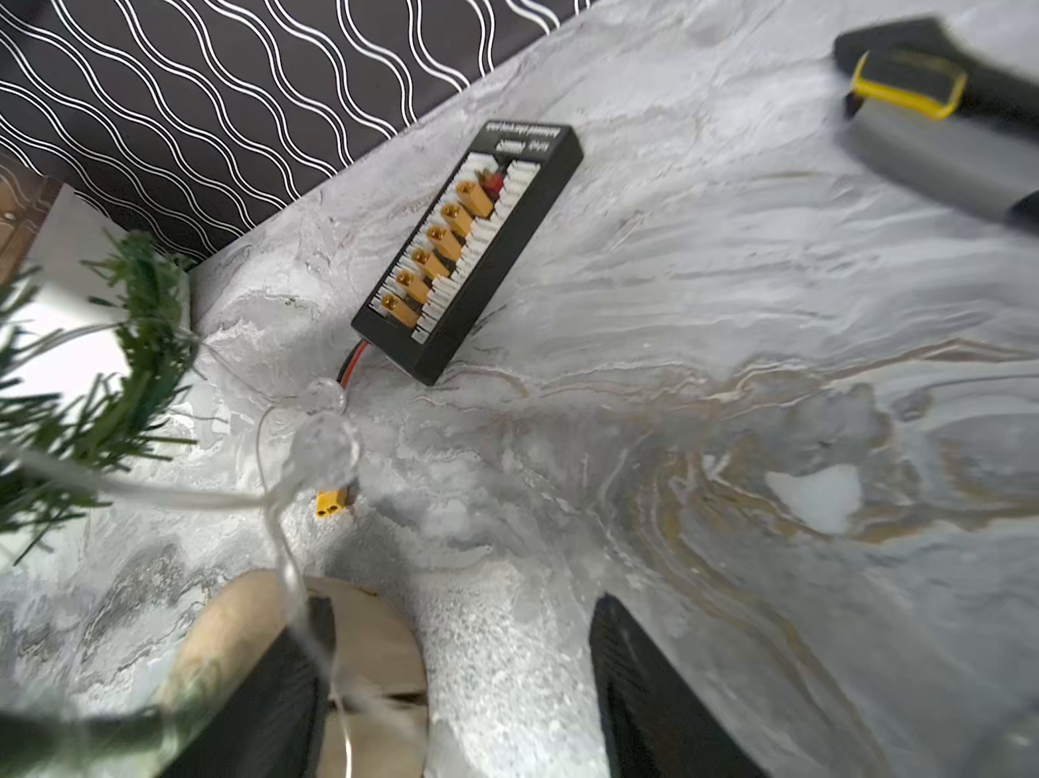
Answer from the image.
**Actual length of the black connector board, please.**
Roughly 5.6 in.

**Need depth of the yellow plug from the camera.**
I'd say 8.7 in.

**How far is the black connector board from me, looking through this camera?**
9.3 in or so.

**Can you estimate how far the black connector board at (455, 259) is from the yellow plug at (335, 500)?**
5.1 in

